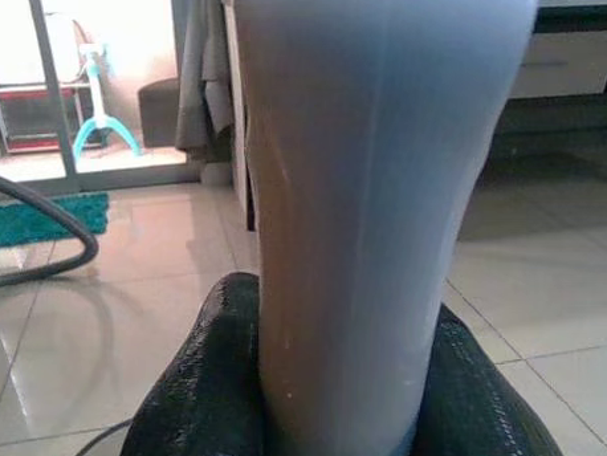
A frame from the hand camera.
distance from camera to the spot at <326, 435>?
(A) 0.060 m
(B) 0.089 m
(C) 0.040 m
A
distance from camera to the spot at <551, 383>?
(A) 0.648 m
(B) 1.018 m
B
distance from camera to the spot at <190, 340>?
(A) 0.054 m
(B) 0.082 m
B
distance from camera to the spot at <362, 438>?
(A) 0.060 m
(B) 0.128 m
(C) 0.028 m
A
